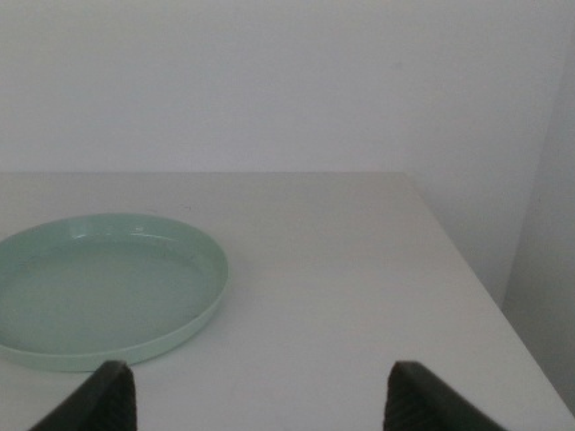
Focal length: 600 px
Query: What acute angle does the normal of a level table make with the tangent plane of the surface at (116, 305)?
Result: 90°
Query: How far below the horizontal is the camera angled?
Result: 26°
